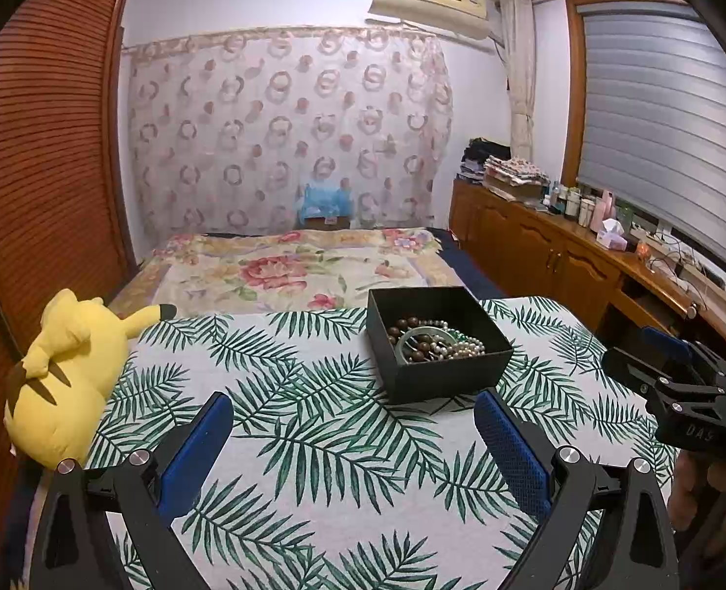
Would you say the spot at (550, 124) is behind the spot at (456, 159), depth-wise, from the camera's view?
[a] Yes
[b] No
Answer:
b
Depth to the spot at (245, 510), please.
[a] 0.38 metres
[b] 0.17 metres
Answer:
b
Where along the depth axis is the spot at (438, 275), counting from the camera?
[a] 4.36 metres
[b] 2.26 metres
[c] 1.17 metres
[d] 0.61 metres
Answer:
c
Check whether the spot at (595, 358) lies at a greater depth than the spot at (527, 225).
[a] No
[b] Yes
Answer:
a
